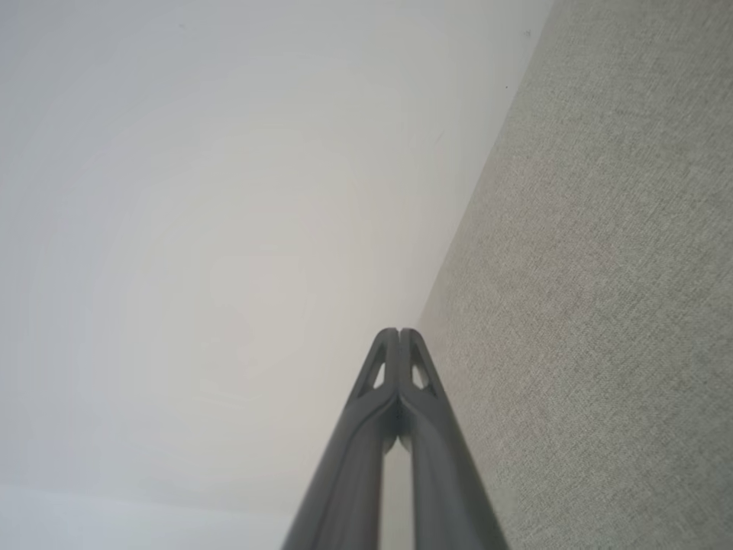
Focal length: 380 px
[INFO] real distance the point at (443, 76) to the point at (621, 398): 438 mm
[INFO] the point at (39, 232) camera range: 492 mm
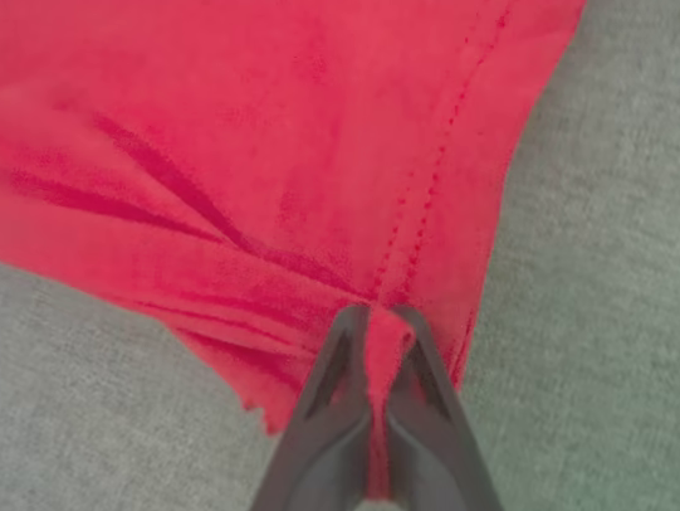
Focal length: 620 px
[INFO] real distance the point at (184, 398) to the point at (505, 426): 70 mm
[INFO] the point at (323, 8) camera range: 130 mm
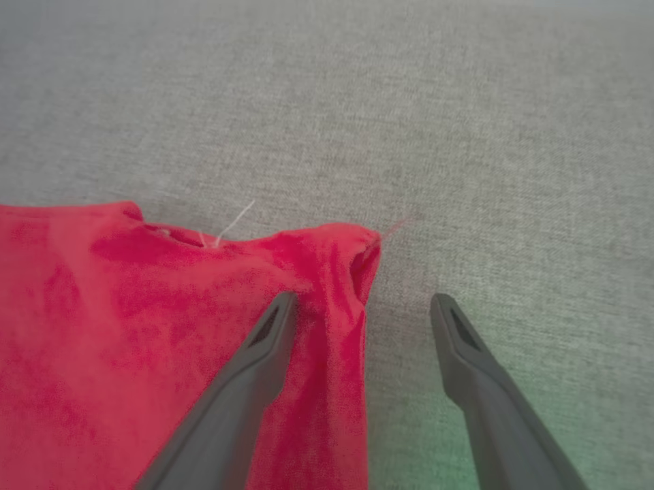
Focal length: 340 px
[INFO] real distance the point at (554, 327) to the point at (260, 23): 189 mm
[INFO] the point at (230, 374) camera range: 75 mm
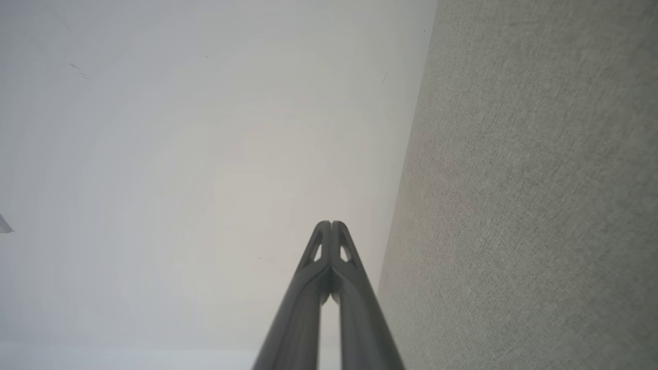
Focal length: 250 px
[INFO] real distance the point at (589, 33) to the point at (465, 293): 193 mm
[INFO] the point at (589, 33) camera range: 113 mm
